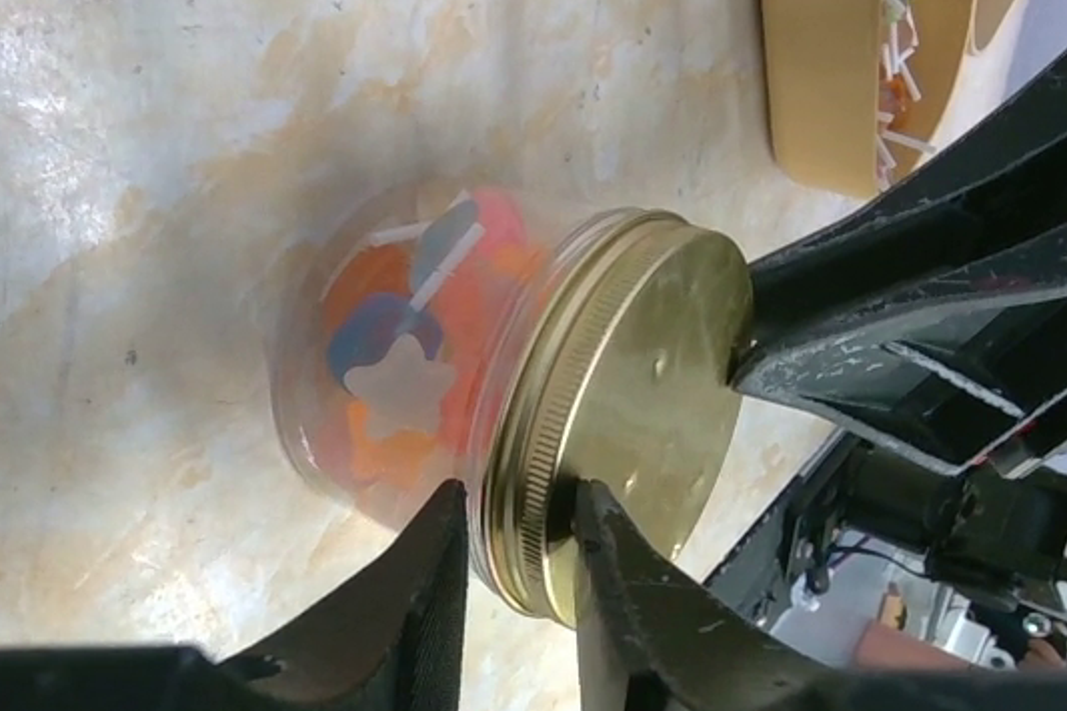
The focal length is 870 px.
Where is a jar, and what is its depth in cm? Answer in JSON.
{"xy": [515, 327], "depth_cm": 14.7}
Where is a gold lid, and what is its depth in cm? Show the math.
Position in the image: (621, 403)
Edge pixels: (542, 616), (695, 226)
Span in the image = sqrt((695 - 542)^2 + (616 - 226)^2) = 419 px
Physical span ≈ 7.7 cm
Distance = focal length * physical span / span in the image = 870 * 7.7 / 419 = 16.0 cm
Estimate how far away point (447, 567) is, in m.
0.117
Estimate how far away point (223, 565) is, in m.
0.181
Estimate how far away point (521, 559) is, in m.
0.151
